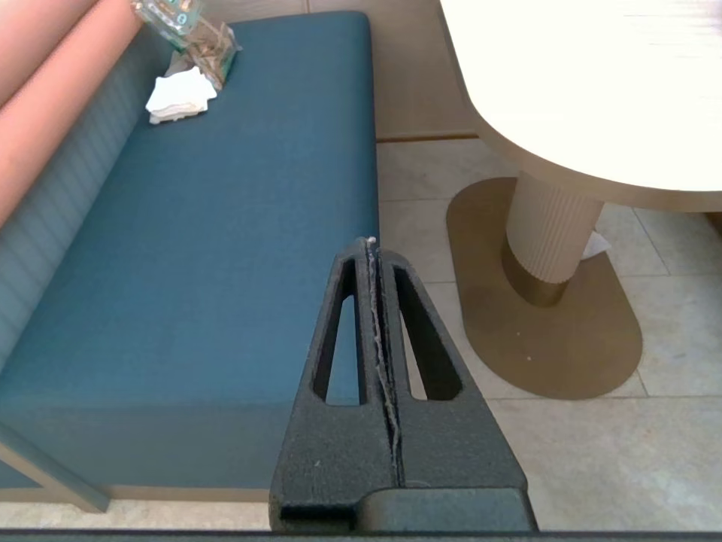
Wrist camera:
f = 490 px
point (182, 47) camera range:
106.8 centimetres
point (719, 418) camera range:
106.2 centimetres
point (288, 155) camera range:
90.8 centimetres
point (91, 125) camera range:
86.9 centimetres
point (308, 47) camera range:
121.8 centimetres
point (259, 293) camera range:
68.7 centimetres
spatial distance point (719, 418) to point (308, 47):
123.5 centimetres
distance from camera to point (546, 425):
105.2 centimetres
